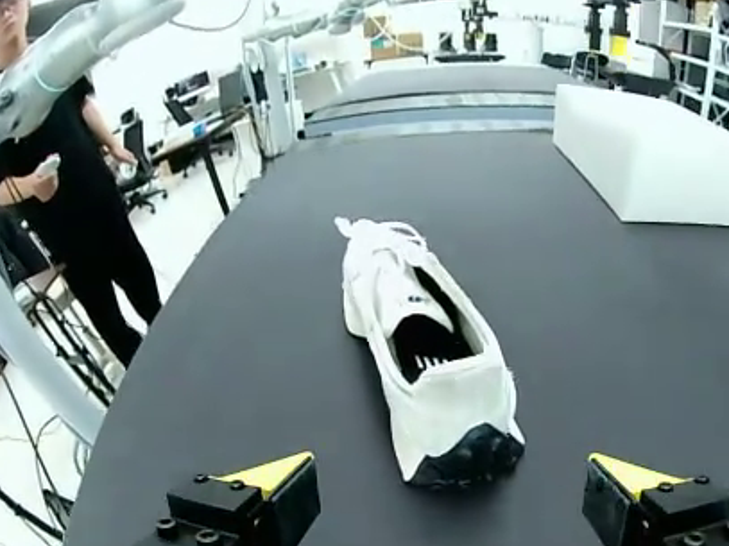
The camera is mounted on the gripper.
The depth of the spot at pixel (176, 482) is 0.27 m.
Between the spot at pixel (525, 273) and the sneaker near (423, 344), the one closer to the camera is the sneaker near (423, 344).
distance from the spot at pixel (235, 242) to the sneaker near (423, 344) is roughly 0.43 m
